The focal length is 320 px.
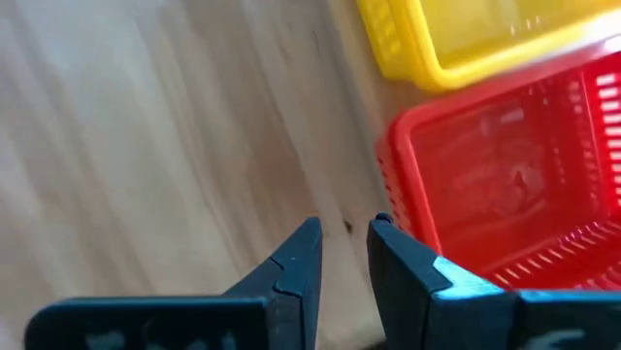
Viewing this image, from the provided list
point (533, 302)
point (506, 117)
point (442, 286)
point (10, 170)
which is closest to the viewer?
point (533, 302)

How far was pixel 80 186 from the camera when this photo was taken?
0.594 ft

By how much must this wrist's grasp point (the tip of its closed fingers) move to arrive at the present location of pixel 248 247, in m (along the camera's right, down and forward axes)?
(-0.053, 0.027, 0.095)

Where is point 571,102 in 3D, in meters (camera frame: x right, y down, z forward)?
(0.196, -0.056, 0.237)

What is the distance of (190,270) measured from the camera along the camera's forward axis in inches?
7.80

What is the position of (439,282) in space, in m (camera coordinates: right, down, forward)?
(0.025, 0.021, 0.063)

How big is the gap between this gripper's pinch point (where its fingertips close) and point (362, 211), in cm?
11.1

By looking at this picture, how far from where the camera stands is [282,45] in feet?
0.643

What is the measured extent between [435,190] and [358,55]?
10.7 cm

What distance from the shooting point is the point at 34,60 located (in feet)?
0.560

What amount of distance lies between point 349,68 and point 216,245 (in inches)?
5.61

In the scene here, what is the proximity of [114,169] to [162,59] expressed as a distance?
70 millimetres

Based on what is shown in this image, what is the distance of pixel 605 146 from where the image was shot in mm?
241

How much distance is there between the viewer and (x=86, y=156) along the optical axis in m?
0.180

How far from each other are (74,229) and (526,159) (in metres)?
0.309

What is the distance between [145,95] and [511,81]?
0.224m

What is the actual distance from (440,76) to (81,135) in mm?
202

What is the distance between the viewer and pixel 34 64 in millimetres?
171

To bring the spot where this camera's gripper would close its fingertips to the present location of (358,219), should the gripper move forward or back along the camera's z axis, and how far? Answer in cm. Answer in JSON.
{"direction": "forward", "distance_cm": 10.8}

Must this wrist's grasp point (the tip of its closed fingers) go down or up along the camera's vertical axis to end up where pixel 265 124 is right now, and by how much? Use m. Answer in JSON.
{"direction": "up", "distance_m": 0.051}

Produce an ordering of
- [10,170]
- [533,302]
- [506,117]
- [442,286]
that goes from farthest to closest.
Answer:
1. [506,117]
2. [10,170]
3. [442,286]
4. [533,302]

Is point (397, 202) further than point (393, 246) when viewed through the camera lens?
Yes

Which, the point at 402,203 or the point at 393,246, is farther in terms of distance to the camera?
the point at 402,203

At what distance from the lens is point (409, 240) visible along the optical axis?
8.5 cm

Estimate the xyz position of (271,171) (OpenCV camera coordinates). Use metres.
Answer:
(-0.028, -0.003, 0.202)

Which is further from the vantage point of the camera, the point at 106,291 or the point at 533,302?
the point at 106,291

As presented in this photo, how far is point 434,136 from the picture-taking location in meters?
0.221
